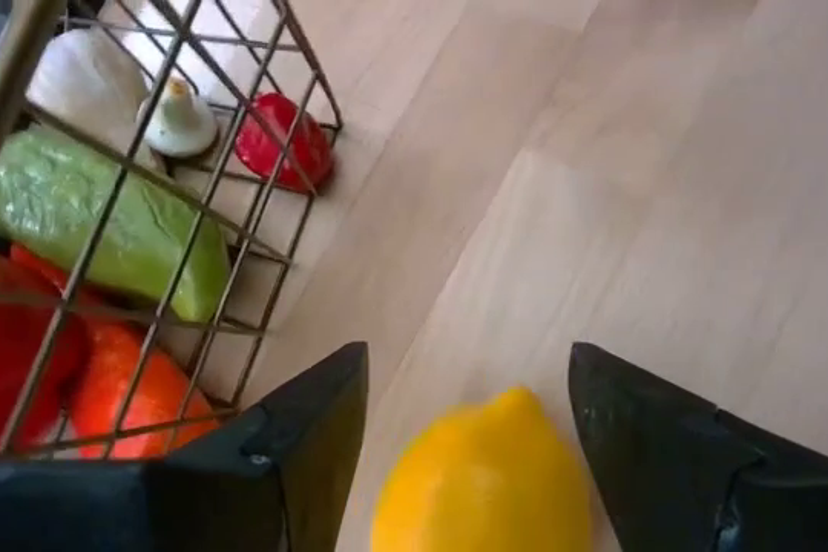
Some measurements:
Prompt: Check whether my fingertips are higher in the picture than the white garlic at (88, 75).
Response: No

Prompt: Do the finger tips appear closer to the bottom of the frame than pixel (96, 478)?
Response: No

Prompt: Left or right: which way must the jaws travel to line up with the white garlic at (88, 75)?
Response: Left

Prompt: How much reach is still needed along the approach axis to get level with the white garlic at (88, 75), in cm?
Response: 10.7 cm

